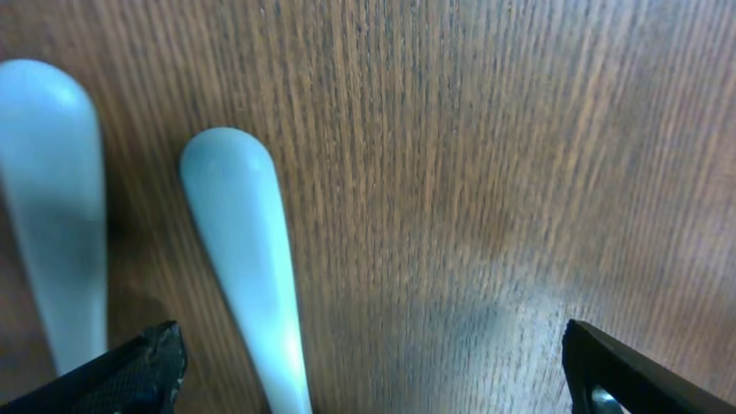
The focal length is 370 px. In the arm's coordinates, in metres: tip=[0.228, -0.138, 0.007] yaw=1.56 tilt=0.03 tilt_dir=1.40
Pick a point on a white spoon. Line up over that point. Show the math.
White spoon: at (225, 167)
Going straight down, the gripper lands at: (362, 295)
Gap right in the image ~ -0.031 m
Gap up in the image ~ 0.044 m
Image right, in the arm's axes = (cos(yaw), sin(yaw)) = (cos(1.56), sin(1.56)) = (0.011, 1.000)
Image up, in the arm's axes = (-sin(yaw), cos(yaw)) = (-1.000, 0.011)
Move = gap right * image right + gap up * image up = -0.031 * (0.011, 1.000) + 0.044 * (-1.000, 0.011) = (-0.044, -0.031) m
New position = tip + move = (0.228, -0.138) + (-0.044, -0.031) = (0.184, -0.169) m
Distance to move = sqrt((-0.044)**2 + (-0.031)**2) = 0.054 m
Lined up before the move (within 0.02 m)? 0.054 >= 0.02, so no
